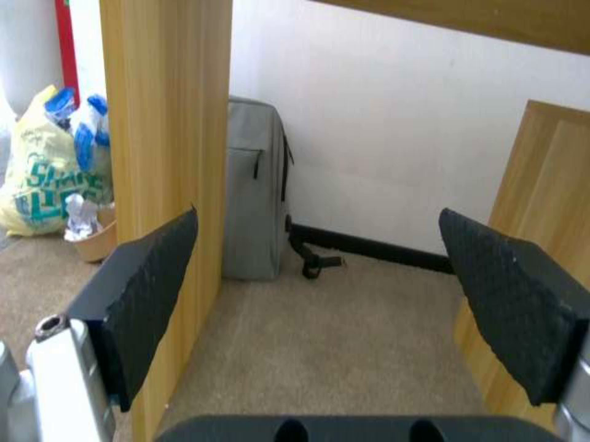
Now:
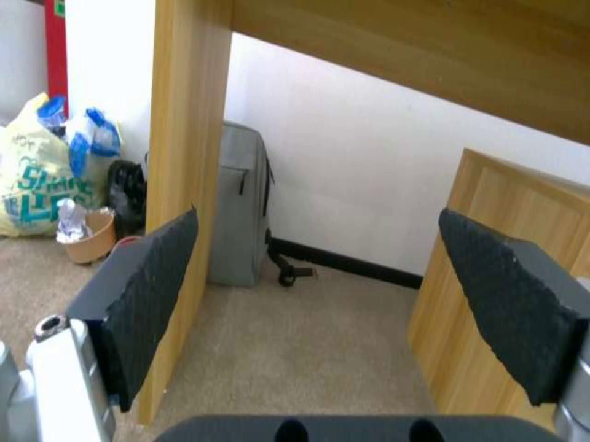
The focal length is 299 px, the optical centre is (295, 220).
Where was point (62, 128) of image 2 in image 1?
[68, 120]
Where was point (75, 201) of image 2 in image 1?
[85, 196]
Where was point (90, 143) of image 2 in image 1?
[94, 133]
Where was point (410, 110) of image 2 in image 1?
[453, 64]
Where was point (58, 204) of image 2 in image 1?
[67, 200]
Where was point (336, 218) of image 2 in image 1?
[367, 199]
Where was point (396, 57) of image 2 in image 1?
out of view
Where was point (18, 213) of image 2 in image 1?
[29, 212]
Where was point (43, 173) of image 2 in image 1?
[51, 169]
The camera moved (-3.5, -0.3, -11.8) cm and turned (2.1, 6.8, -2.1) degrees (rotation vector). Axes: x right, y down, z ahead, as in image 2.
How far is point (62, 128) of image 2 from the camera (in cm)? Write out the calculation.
In image 1: (68, 120)
Lens distortion: small, but non-square pixels can throw off triangulation
Estimated depth ~ 88.8 cm
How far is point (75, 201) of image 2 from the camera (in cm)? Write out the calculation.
In image 1: (85, 196)
Lens distortion: small
Corrected for the turn = (85, 196) rotated by (-2.1, -6.8, 2.1) degrees = (29, 196)
Shift in x = 29 - 75 = -46 px
Pixels from centre = 29 - 295 = -266 px
Depth = (focal length * move right - pixels from centre * move ahead) / shift = (299 * (-3.5) - (-266) * (-11.8)) / (-46) = (-1046.5 - 3138.8) / (-46) = -4185.3 / (-46) = 91.0 cm
